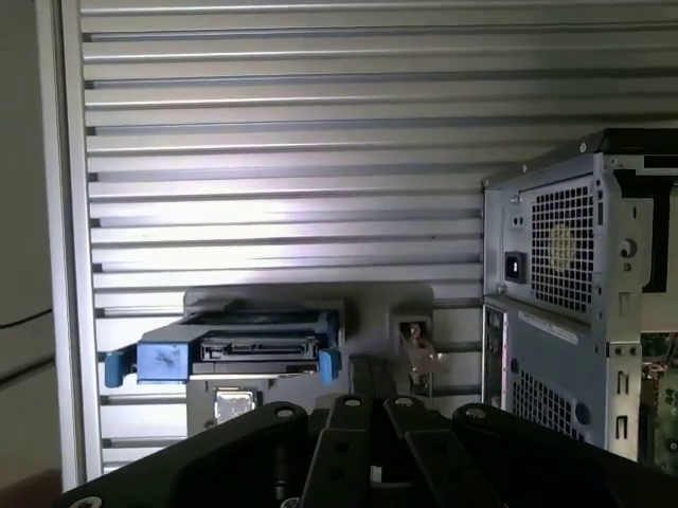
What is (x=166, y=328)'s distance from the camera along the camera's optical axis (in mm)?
247

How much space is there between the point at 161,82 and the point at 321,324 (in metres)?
0.26

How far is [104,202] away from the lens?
0.36 metres

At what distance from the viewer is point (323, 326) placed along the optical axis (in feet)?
0.83

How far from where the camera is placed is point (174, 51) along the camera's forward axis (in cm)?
35.7

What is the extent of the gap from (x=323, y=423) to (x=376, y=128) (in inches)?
11.66

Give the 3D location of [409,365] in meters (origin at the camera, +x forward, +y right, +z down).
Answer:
(0.367, 0.061, 0.094)

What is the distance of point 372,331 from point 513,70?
257 millimetres

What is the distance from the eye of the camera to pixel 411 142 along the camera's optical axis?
360mm

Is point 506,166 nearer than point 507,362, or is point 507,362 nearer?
point 507,362

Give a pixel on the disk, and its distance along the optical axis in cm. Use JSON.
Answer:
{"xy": [256, 347], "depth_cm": 21.6}

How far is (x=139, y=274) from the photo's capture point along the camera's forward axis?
36.5 centimetres

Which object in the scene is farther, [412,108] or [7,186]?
[7,186]

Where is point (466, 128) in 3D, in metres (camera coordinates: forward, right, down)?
(0.360, 0.109, -0.113)

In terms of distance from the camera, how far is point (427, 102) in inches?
14.12

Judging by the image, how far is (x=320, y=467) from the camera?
0.264 ft

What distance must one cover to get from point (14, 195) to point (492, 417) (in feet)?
4.46

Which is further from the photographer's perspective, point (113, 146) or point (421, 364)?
point (113, 146)
